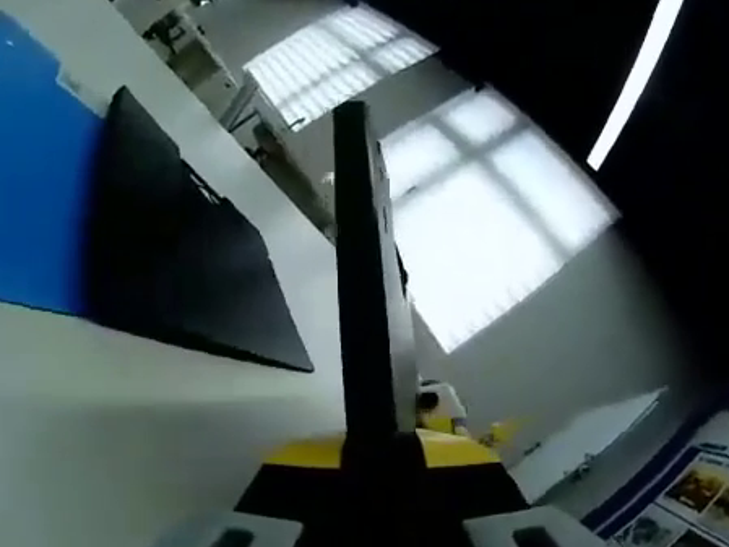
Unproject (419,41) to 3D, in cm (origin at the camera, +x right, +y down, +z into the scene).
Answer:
(55.3, -248.8, 302.7)

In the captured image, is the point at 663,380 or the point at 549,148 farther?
the point at 549,148

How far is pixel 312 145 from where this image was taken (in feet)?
9.73

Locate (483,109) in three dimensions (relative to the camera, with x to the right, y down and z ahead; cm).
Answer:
(103.3, -145.9, 266.2)

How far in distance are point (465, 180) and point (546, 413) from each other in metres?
1.81

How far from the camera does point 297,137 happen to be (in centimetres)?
304.4

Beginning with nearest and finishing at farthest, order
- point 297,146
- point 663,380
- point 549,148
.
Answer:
point 663,380 < point 549,148 < point 297,146

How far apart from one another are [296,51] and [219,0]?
303.4cm

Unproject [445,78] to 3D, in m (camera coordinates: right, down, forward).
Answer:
(0.754, -1.873, 2.844)

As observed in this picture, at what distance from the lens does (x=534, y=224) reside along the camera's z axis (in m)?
2.29

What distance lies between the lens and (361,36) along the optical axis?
332.1 cm

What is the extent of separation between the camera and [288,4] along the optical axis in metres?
3.92

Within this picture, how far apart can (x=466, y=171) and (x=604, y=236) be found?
1210mm

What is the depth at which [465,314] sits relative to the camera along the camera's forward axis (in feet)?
7.37

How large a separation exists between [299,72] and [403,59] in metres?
1.19

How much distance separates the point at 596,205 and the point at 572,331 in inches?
40.81

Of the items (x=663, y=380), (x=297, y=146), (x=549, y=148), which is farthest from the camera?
(x=297, y=146)

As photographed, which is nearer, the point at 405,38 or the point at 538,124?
the point at 538,124

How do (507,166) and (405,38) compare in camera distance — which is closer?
(507,166)

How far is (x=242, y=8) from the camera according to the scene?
13.865 feet

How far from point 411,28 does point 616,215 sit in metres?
2.68

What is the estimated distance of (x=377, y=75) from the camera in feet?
10.02

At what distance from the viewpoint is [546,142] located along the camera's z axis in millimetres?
2442
